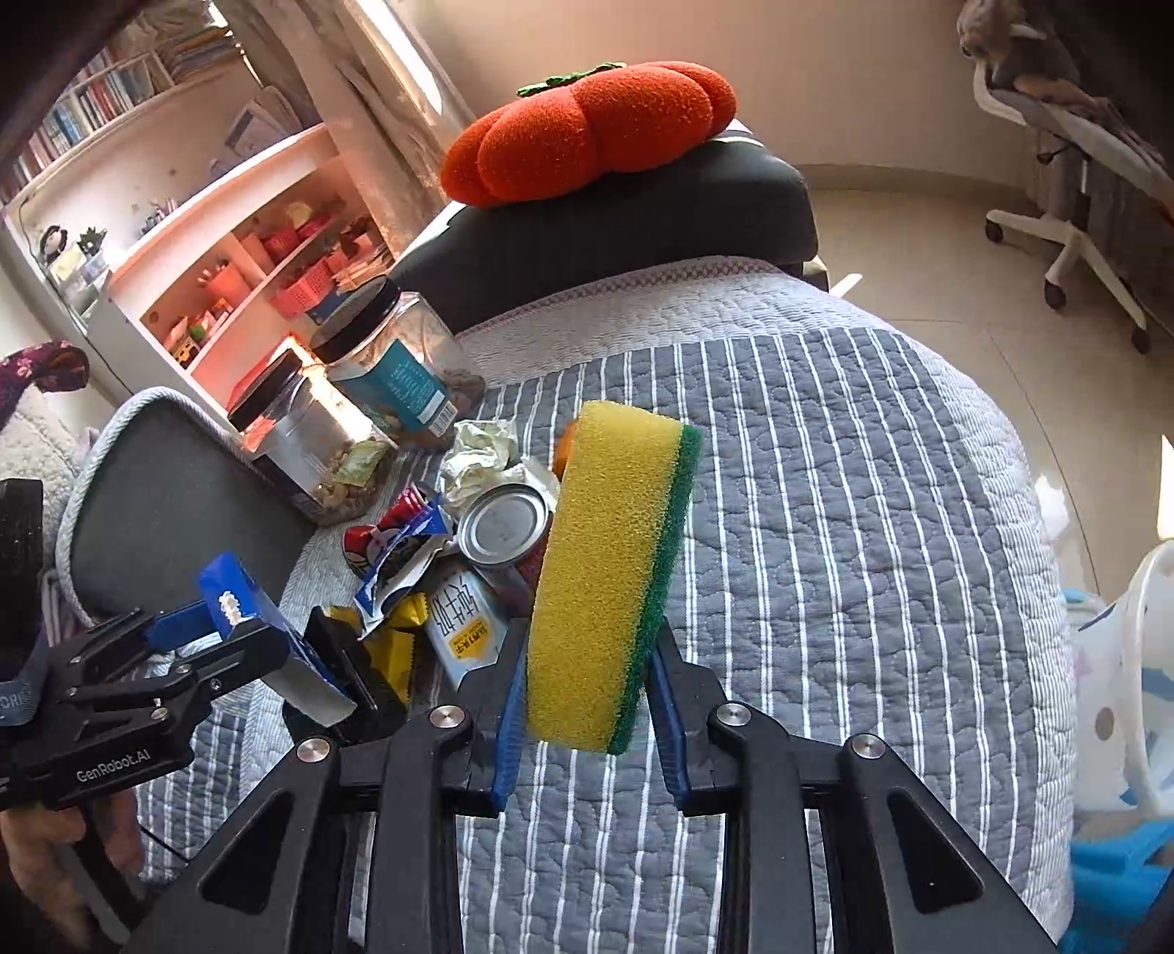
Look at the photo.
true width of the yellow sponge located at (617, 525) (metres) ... 0.03
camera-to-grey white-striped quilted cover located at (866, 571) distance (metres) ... 0.23
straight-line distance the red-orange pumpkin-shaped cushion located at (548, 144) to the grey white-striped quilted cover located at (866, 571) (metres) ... 0.44
